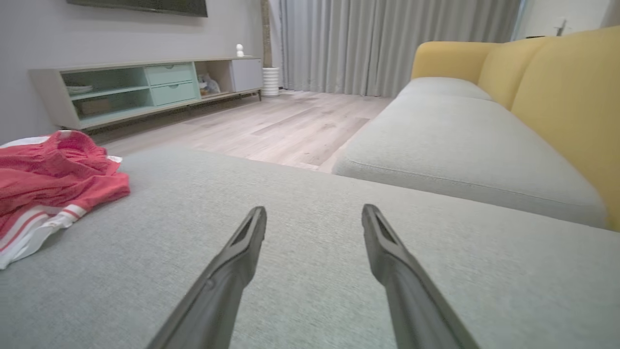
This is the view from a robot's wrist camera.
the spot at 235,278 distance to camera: 73 millimetres
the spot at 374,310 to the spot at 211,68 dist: 2946 millimetres
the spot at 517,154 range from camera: 543 millimetres
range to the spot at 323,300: 191 millimetres
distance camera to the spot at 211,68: 2515 millimetres
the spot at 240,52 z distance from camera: 2700 millimetres
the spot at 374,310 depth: 182 millimetres
